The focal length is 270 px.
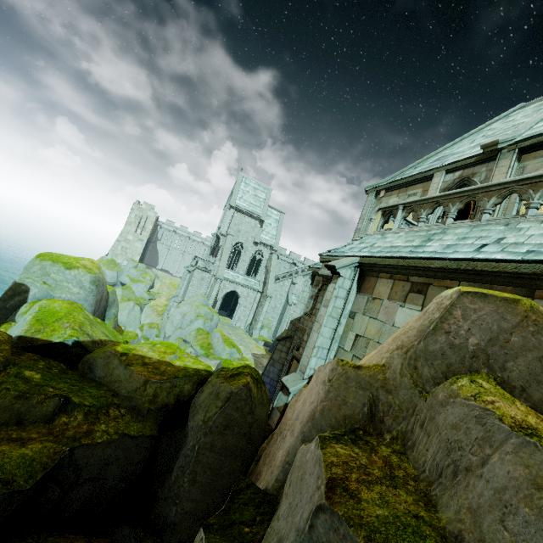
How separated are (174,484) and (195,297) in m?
28.7

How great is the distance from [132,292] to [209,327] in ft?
59.2

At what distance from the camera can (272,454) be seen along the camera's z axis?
15.1 ft

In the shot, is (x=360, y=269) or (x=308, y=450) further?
(x=360, y=269)

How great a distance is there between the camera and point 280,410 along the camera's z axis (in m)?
8.80

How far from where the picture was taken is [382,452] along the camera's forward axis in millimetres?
2926

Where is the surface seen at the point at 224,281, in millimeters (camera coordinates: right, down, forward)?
(-6520, 1351, 37594)

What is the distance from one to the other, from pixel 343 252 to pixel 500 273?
556 cm

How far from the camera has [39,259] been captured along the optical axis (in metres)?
9.22

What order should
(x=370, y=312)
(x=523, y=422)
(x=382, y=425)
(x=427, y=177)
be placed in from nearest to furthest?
(x=523, y=422), (x=382, y=425), (x=370, y=312), (x=427, y=177)

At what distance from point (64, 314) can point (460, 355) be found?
26.3 ft

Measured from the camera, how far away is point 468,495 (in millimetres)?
2059

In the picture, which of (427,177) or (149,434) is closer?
(149,434)

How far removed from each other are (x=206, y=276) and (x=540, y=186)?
35.2 m

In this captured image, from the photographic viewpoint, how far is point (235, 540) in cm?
289

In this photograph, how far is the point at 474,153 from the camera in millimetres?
11484

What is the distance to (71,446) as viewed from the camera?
3.99m

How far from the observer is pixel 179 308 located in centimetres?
3169

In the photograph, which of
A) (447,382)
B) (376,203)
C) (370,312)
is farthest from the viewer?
(376,203)

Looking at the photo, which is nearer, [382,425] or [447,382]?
[447,382]

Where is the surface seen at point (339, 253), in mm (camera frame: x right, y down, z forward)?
(2653, -709, 10547)

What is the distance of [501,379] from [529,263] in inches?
120

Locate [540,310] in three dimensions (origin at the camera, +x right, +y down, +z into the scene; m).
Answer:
(3.07, 0.44, 3.11)
